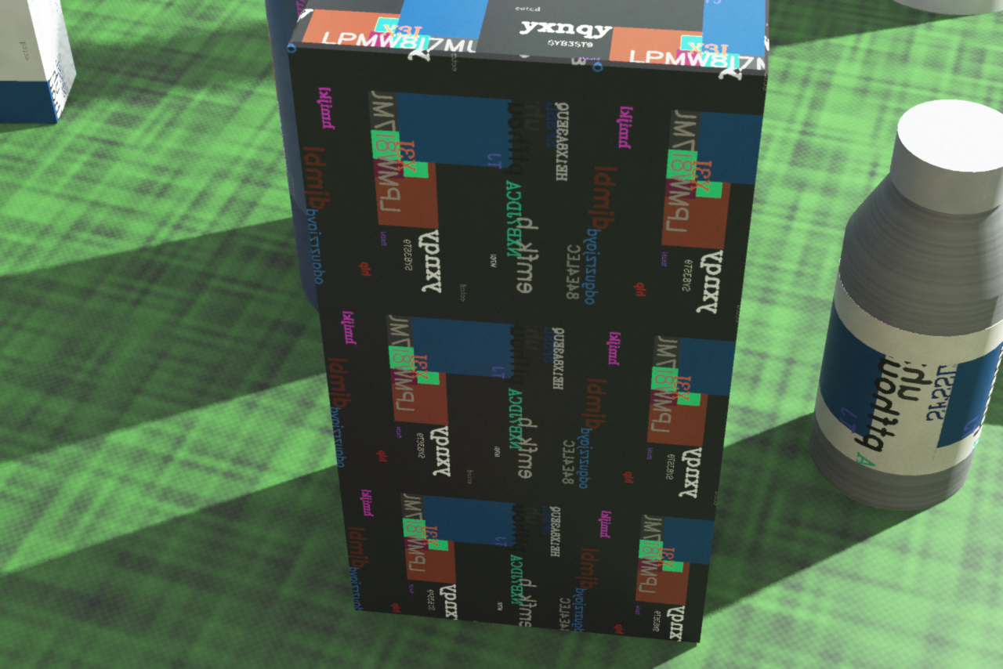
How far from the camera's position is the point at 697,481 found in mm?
380

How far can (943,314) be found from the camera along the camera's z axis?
0.405 m

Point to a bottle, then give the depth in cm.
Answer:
(916, 316), 40.7 cm

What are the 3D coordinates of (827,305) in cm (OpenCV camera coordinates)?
(10.5, -0.9, 51.9)

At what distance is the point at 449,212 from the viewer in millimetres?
334

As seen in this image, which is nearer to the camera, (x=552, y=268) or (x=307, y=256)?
(x=552, y=268)

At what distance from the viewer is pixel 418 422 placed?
1.241 ft

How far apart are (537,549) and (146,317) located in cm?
17.9

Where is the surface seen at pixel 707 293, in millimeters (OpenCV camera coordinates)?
(43, -9, 340)

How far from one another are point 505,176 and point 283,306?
21.0cm

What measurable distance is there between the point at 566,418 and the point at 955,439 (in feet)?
0.421

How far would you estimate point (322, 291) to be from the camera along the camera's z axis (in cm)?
35.3

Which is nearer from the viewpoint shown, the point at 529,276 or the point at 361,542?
the point at 529,276

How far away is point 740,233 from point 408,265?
0.233 feet

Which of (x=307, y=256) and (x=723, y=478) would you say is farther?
(x=307, y=256)

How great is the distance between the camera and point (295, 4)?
0.436 meters

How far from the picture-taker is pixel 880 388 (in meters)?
0.428

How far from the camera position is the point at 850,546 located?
1.465 ft
